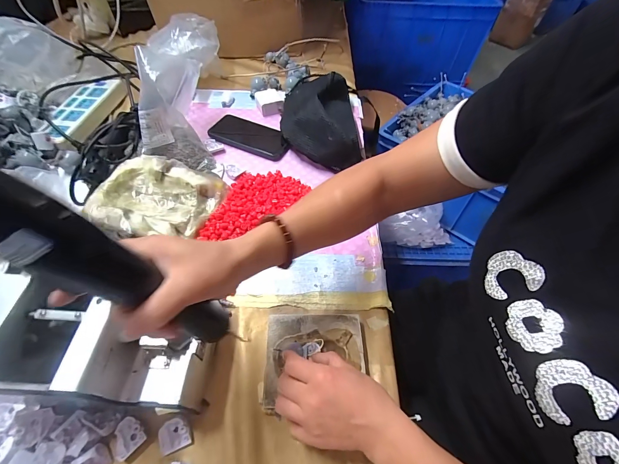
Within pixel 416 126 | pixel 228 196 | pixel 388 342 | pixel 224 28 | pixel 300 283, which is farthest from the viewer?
pixel 416 126

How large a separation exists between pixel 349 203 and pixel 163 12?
1.05 metres

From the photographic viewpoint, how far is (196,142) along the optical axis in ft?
1.93

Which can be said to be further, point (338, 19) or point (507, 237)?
point (338, 19)

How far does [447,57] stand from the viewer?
4.832 ft

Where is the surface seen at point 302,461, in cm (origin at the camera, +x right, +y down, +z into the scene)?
(-0.8, 24.2, 31.5)

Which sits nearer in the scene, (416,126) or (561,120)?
(561,120)

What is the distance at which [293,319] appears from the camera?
37.7cm

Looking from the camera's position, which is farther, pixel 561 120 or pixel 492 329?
pixel 492 329

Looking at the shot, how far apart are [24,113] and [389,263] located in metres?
0.93

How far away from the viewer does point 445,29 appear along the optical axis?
54.72 inches

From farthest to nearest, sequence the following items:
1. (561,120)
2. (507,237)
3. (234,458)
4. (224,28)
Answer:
(224,28), (234,458), (507,237), (561,120)

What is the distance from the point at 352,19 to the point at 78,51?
93.4cm

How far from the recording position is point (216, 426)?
332 millimetres

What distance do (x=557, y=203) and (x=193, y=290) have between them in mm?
245

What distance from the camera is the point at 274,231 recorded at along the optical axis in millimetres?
271

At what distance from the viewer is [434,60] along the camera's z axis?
4.777 ft

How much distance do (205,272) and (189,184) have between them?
1.021ft

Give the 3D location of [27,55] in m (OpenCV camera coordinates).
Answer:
(-0.689, -0.432, 0.730)

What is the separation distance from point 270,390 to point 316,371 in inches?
3.31

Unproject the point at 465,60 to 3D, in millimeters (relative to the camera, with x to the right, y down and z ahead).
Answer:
(795, -870, 1518)

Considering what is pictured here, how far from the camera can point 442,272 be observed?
0.93 meters

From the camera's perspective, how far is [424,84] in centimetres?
152.1
